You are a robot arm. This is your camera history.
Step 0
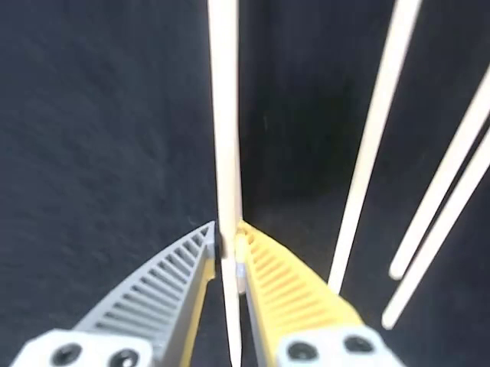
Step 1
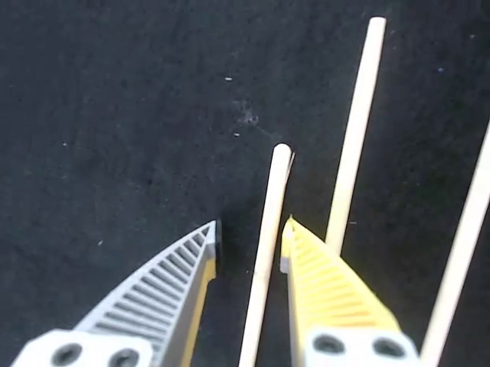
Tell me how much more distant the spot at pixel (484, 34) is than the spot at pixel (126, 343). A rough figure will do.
Approx. 52 mm.
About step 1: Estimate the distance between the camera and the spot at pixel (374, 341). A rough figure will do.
Approx. 76 mm.
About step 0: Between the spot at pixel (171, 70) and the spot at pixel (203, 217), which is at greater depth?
The spot at pixel (203, 217).
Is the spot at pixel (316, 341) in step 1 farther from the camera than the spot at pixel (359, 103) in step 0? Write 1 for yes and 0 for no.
0
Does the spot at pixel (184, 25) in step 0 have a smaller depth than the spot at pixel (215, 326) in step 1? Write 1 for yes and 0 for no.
1
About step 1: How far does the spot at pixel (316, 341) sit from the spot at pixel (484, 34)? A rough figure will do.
Approx. 125 mm.
